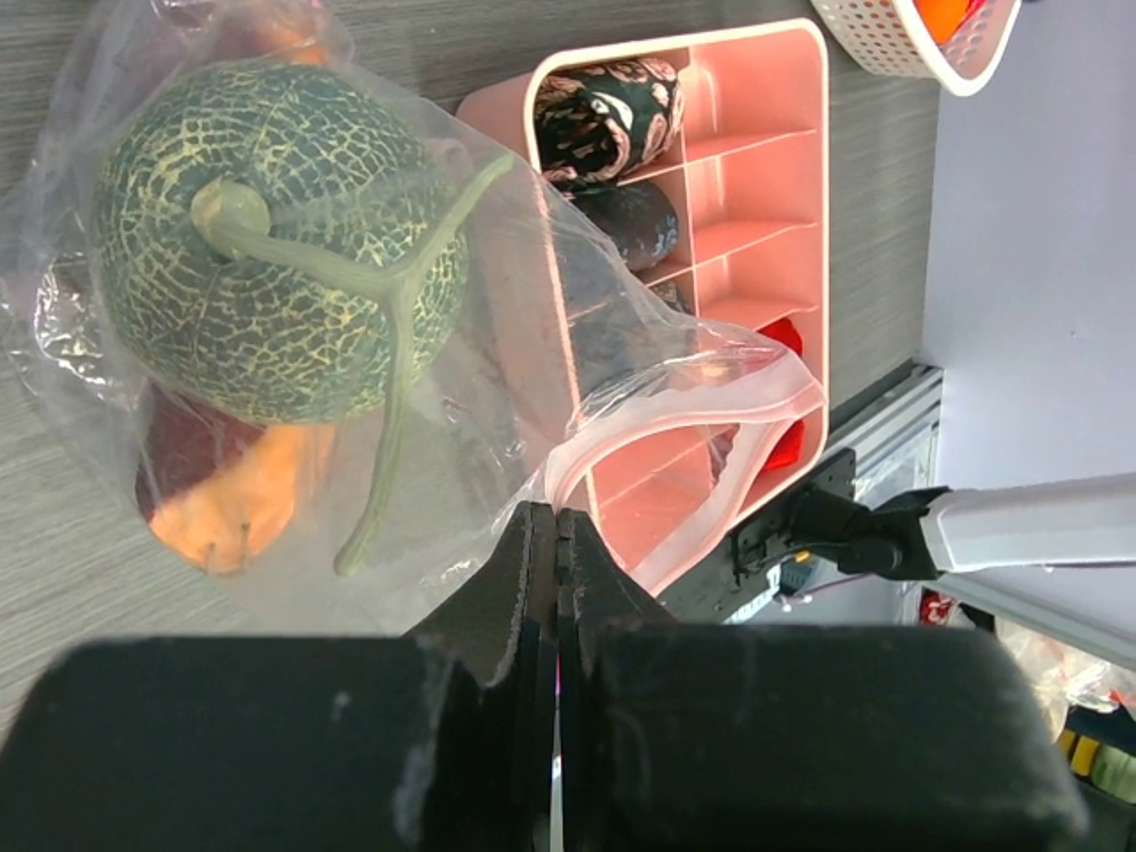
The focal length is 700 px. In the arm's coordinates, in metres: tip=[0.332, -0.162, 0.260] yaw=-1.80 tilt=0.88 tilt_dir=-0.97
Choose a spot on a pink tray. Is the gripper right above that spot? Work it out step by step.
Pink tray: pixel (742, 176)
Where the gripper would land: (351, 416)
Error right in the image: about 0.335 m
Error up in the image: about 0.098 m
Image right, in the arm's axes = (cos(yaw), sin(yaw)) = (cos(-1.80), sin(-1.80)) = (-0.227, -0.974)
Image up, in the arm's axes = (-sin(yaw), cos(yaw)) = (0.974, -0.227)
Move = error right * image right + error up * image up = 0.335 * (-0.227, -0.974) + 0.098 * (0.974, -0.227) = (0.019, -0.349) m
Goal = tip + move = (0.332, -0.162) + (0.019, -0.349) = (0.351, -0.511) m
Distance to move = sqrt(0.019^2 + (-0.349)^2) = 0.350 m
Lined up (within 0.02 m)? 0.350 >= 0.02, so no
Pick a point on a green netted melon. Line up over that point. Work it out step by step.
Green netted melon: pixel (251, 336)
Where the gripper would land: (351, 416)
Error right in the image: about -0.024 m
Error up in the image: about 0.027 m
Image right, in the arm's axes = (cos(yaw), sin(yaw)) = (cos(-1.80), sin(-1.80)) = (-0.227, -0.974)
Image up, in the arm's axes = (-sin(yaw), cos(yaw)) = (0.974, -0.227)
Move = error right * image right + error up * image up = -0.024 * (-0.227, -0.974) + 0.027 * (0.974, -0.227) = (0.032, 0.017) m
Goal = tip + move = (0.332, -0.162) + (0.032, 0.017) = (0.364, -0.145) m
Distance to move = sqrt(0.032^2 + 0.017^2) = 0.036 m
Lined up to begin with (within 0.02 m)? 0.036 >= 0.02, so no
